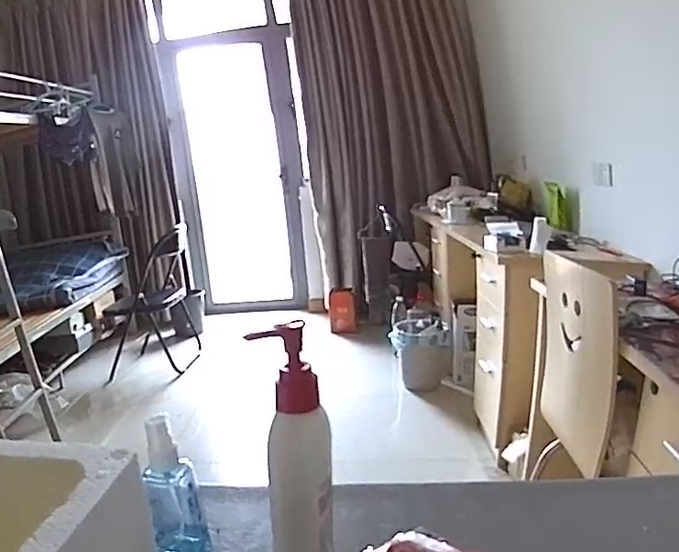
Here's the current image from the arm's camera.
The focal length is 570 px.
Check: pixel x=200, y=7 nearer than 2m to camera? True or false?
False
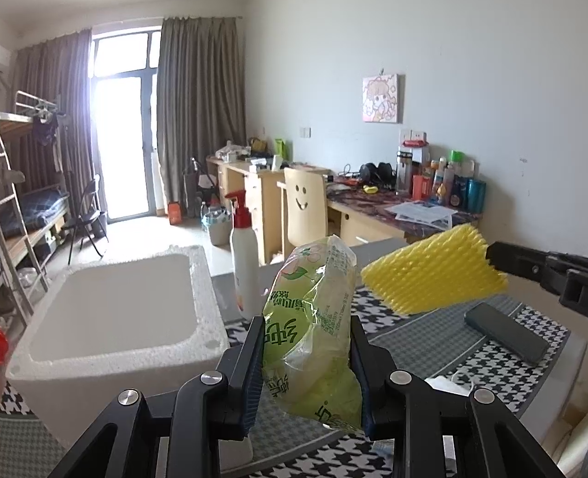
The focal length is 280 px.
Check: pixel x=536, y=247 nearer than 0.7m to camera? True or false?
False
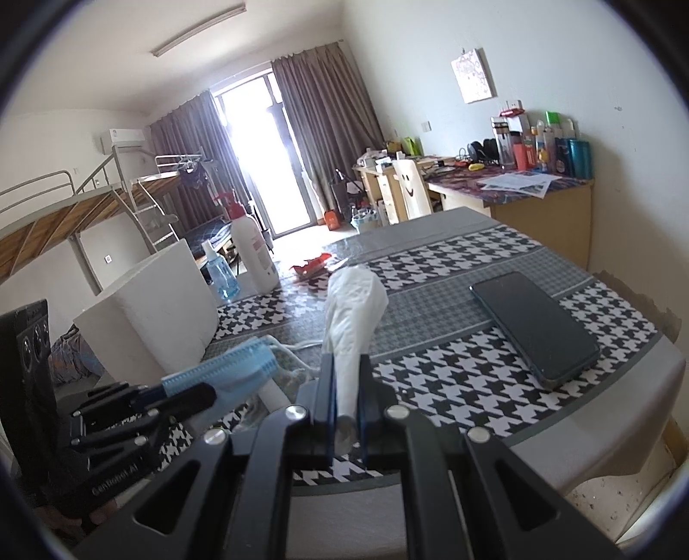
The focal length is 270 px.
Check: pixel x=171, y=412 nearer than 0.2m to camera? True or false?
True
